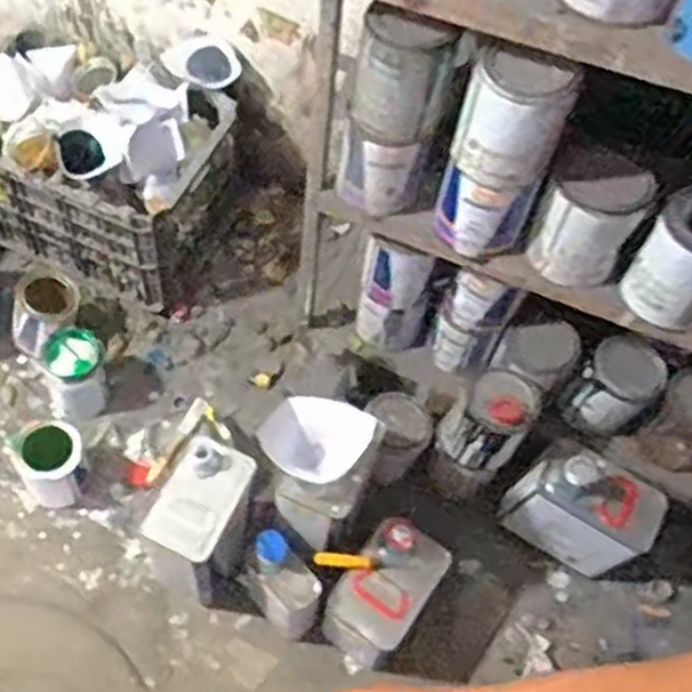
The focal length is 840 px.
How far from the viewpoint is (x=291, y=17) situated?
4.668 feet

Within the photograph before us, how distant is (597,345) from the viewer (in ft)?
4.342

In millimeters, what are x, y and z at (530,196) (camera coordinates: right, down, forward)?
(205, -170, 1034)

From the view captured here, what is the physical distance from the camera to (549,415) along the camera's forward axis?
1.375 metres

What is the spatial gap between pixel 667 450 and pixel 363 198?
2.035 ft

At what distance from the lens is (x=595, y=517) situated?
4.276 feet

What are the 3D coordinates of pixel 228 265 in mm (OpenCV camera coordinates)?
(-233, -150, 1602)

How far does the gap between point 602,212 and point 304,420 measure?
428 millimetres

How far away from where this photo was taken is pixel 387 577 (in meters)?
1.213

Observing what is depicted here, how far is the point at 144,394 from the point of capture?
1.486m

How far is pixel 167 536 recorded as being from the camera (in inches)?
43.37

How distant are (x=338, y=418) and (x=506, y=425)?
0.875ft

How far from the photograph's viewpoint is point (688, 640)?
4.508 feet

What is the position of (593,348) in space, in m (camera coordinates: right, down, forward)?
(0.355, 0.010, 1.328)

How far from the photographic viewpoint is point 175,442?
1.309 metres

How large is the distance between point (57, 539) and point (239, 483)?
1.271ft
